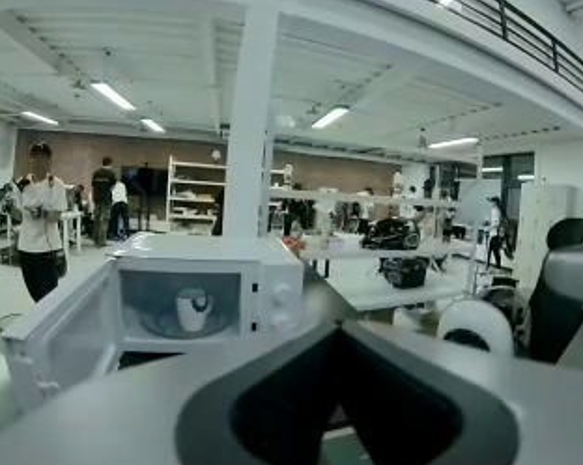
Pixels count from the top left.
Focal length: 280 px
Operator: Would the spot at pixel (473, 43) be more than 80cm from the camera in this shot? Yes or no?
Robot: yes
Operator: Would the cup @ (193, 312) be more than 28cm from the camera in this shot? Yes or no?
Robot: yes
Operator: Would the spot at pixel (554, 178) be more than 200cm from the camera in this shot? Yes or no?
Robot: yes
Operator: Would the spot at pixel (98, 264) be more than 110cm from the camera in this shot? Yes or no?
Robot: no
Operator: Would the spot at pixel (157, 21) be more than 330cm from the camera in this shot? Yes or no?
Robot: no
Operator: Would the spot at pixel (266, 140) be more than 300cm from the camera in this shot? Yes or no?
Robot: no
